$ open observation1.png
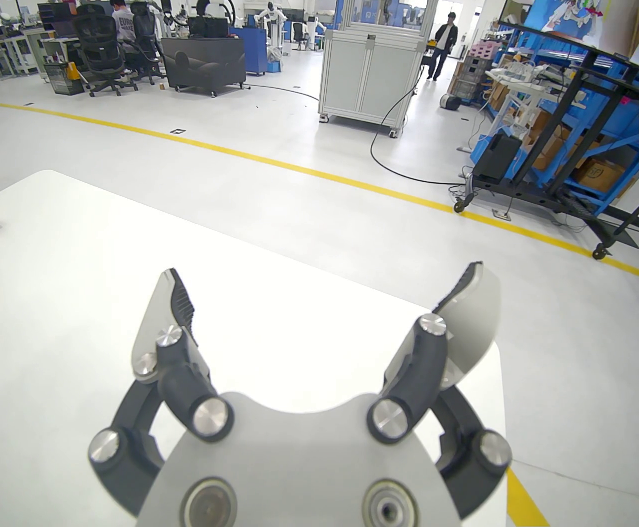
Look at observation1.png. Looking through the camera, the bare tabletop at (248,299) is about 342 mm away.
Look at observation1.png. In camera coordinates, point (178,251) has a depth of 384 mm.
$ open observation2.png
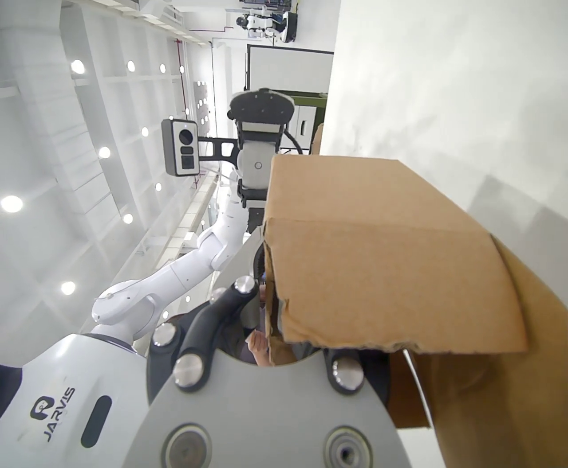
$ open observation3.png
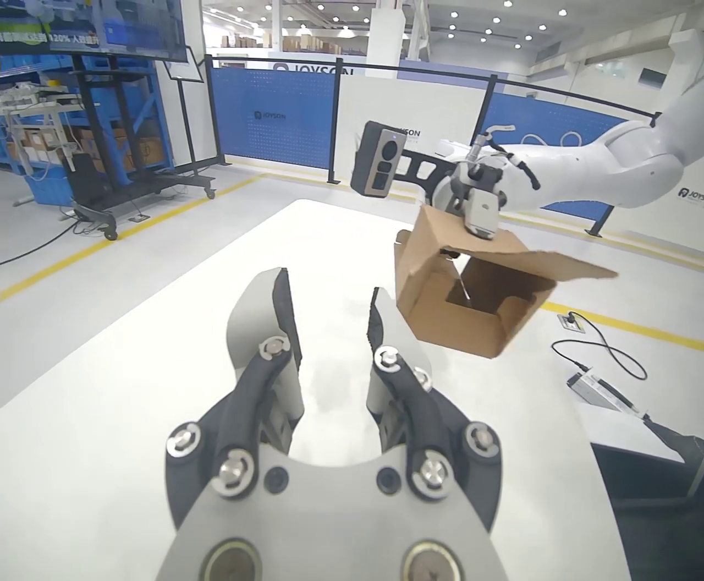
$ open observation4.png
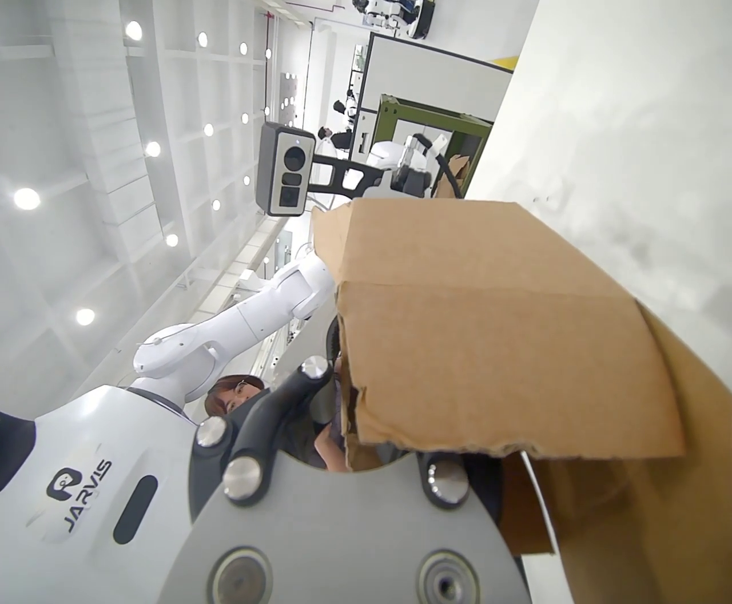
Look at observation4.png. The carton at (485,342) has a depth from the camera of 64 mm.
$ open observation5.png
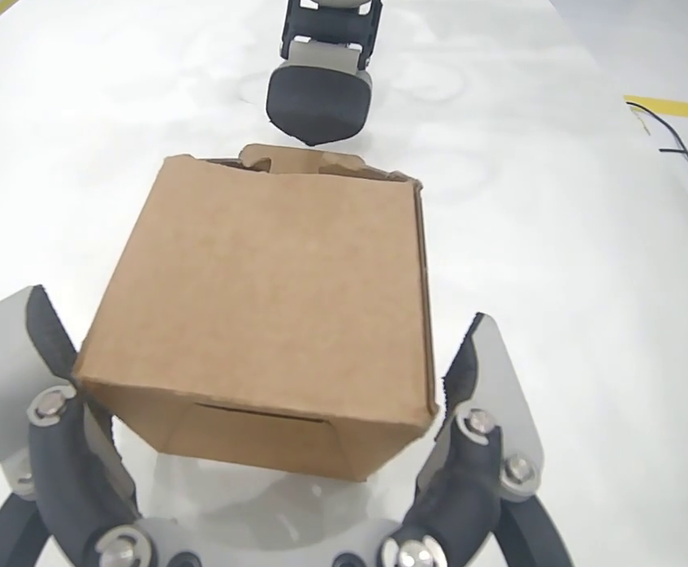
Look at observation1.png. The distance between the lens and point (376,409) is 58 mm.
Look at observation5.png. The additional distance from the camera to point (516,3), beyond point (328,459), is 334 mm.
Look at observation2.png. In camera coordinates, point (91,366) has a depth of 339 mm.
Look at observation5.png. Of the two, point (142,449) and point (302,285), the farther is point (142,449).
